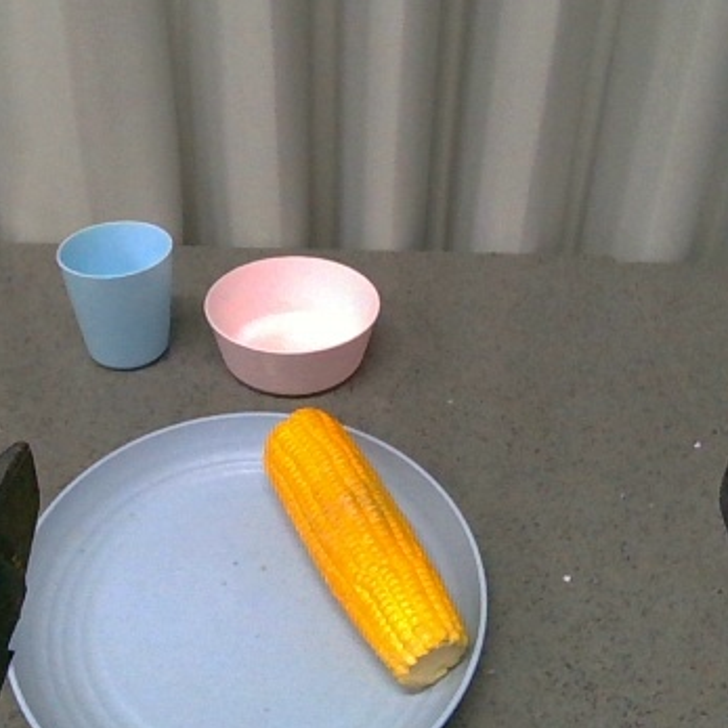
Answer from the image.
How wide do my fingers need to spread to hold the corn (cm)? 4.8 cm
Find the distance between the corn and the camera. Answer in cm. 37.7 cm
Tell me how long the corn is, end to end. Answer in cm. 15.0 cm
